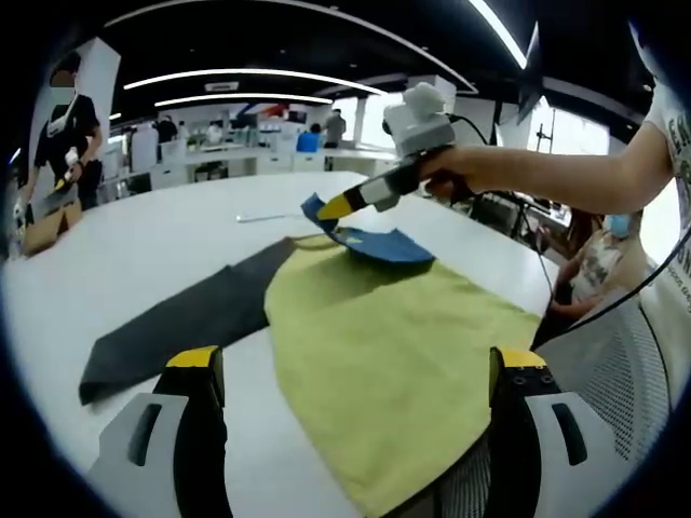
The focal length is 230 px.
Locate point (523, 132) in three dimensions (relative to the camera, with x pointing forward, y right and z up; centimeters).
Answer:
(289.5, 308.6, 227.0)

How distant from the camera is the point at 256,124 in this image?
500.1 cm

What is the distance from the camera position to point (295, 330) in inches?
10.03

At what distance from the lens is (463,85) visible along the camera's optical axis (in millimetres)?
3151

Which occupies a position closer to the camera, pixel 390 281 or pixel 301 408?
pixel 301 408

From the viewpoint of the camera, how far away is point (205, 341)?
0.207 meters

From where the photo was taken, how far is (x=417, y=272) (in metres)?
0.394

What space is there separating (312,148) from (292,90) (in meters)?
4.357

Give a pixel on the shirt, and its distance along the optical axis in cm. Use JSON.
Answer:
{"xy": [390, 345], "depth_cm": 25.3}

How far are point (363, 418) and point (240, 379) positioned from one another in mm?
127

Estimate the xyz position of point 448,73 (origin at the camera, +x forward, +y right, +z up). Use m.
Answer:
(2.896, 1.688, 3.275)

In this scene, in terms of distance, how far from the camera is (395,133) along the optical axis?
230mm

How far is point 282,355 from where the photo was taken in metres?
0.223

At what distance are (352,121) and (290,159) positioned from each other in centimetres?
415.2

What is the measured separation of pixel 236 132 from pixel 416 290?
6.115 metres

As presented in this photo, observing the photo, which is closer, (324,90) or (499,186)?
(499,186)

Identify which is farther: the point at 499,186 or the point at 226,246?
the point at 226,246

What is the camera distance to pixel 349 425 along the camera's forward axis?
16.4cm
